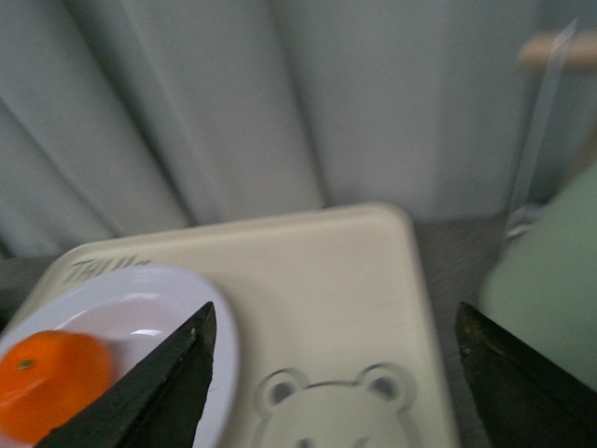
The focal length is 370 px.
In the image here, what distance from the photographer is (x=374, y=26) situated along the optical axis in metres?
0.248

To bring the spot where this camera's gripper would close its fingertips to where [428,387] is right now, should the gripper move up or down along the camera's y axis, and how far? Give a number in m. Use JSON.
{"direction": "down", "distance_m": 0.088}

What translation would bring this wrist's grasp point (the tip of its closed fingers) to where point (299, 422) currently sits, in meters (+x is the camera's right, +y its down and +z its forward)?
(-0.007, 0.110, 0.152)

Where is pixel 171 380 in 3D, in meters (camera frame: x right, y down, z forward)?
(-0.025, 0.030, 0.072)

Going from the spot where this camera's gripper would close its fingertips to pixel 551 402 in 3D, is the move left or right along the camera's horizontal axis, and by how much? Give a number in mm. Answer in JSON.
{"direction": "right", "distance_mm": 39}

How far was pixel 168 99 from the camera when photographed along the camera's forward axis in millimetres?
296

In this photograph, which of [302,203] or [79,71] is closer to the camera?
[79,71]

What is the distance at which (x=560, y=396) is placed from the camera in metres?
0.067

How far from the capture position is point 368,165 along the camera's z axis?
0.329 metres

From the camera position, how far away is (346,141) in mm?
315

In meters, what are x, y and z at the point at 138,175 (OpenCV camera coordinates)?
(-0.154, -0.051, 0.356)

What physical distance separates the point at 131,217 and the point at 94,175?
6.0 centimetres

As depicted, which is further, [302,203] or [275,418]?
[302,203]

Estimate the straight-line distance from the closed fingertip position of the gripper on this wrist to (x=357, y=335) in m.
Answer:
0.209

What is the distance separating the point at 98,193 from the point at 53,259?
15.8cm

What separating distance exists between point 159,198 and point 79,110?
0.352ft

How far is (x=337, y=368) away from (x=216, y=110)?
8.58 inches

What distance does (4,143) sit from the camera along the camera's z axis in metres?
0.333

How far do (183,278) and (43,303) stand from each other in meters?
0.161

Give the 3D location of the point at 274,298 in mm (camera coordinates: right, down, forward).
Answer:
(-22, 64, 341)

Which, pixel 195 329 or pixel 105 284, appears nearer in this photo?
pixel 195 329

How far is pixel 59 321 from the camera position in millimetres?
367

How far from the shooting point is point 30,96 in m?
0.276

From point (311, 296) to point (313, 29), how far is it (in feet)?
0.704

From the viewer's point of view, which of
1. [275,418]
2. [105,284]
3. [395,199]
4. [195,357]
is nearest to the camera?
[195,357]

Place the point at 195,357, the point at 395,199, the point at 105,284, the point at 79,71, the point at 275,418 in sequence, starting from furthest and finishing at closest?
the point at 105,284
the point at 395,199
the point at 79,71
the point at 275,418
the point at 195,357

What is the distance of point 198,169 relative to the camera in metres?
0.351
